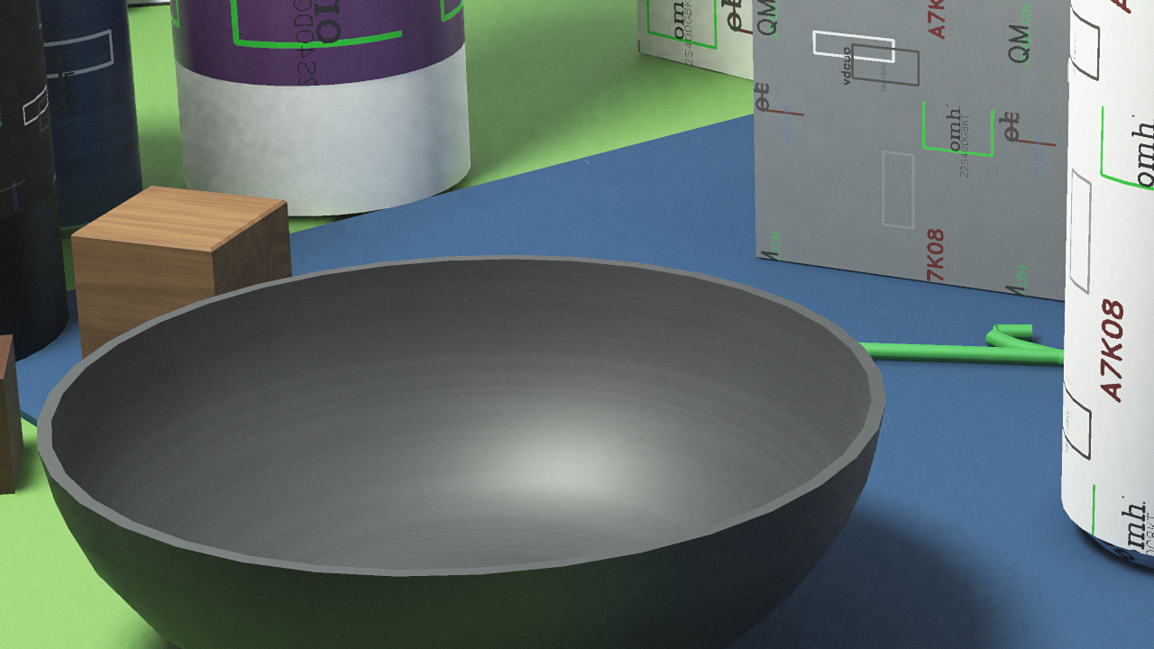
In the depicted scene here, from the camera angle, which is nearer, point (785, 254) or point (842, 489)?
point (842, 489)

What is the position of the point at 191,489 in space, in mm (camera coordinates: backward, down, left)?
(-743, 36, 85)

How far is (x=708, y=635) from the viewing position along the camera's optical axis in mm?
654

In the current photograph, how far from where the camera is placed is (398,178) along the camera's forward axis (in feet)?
3.257

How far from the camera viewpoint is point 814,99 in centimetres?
91.5

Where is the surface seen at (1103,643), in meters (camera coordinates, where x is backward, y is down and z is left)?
(-0.709, 0.067, -0.111)

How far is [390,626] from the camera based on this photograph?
0.625m

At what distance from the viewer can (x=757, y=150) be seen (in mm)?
929

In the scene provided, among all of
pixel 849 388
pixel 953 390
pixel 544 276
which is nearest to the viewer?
pixel 849 388

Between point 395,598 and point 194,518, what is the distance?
0.417 feet

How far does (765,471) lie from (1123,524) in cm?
7.9

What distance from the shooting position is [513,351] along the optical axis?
30.74 inches

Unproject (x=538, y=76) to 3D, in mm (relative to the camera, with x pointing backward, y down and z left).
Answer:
(-1125, -83, 13)

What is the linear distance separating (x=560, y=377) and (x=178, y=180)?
0.940ft

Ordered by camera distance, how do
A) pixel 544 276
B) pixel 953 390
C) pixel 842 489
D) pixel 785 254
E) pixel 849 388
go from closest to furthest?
pixel 842 489, pixel 849 388, pixel 544 276, pixel 953 390, pixel 785 254

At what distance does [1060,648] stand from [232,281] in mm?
252

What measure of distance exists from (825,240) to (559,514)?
19.3cm

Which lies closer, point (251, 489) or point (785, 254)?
point (251, 489)

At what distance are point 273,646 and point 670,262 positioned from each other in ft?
1.062

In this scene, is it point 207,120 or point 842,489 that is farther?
point 207,120

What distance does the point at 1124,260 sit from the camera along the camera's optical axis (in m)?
0.716

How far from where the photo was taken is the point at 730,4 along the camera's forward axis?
3.633 feet

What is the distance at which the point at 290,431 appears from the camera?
2.513 ft
